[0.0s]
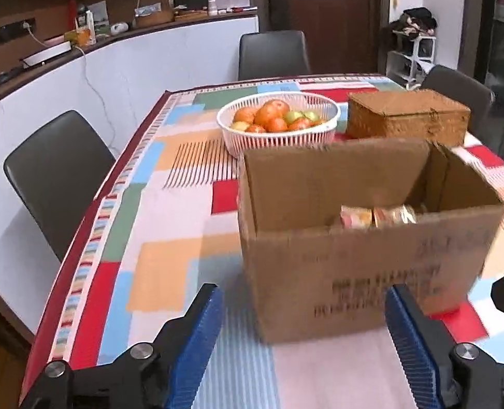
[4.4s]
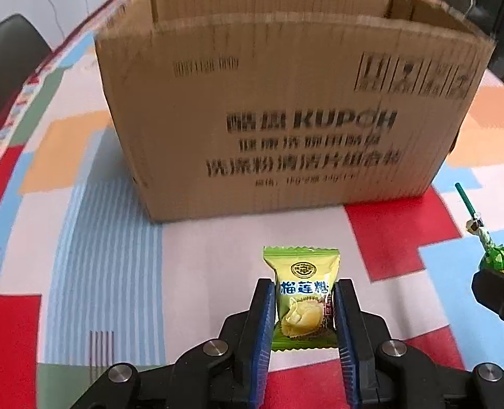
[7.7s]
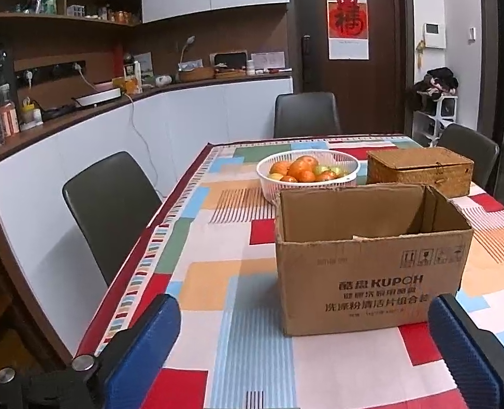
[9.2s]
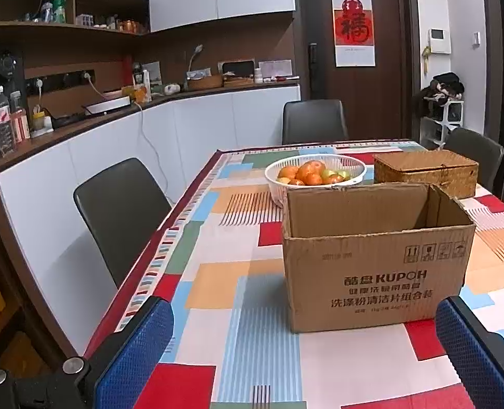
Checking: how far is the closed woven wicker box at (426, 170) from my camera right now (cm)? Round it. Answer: 65
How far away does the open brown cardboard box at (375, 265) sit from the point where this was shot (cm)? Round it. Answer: 34
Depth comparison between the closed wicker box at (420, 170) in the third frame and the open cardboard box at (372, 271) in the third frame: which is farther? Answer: closed wicker box
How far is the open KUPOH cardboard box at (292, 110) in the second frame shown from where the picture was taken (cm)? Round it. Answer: 17
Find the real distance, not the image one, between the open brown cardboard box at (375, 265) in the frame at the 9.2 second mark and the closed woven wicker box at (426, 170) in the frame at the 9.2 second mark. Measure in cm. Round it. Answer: 43
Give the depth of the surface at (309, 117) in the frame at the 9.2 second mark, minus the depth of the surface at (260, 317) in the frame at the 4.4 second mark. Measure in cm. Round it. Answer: 175
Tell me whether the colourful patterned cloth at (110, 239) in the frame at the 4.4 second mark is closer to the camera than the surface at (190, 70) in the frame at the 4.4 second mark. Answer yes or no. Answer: No
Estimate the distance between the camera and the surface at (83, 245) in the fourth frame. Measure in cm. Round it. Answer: 112
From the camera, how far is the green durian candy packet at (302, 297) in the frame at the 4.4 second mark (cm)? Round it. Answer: 11
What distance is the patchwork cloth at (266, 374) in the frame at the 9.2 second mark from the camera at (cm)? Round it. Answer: 34
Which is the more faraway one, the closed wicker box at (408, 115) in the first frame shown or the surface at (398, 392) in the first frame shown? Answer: closed wicker box at (408, 115) in the first frame shown
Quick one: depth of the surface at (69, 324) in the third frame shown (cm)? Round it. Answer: 100
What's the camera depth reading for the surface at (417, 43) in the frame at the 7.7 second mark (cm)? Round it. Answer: 200
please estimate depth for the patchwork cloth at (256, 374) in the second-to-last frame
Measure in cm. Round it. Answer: 34
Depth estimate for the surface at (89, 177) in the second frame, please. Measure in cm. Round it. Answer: 28
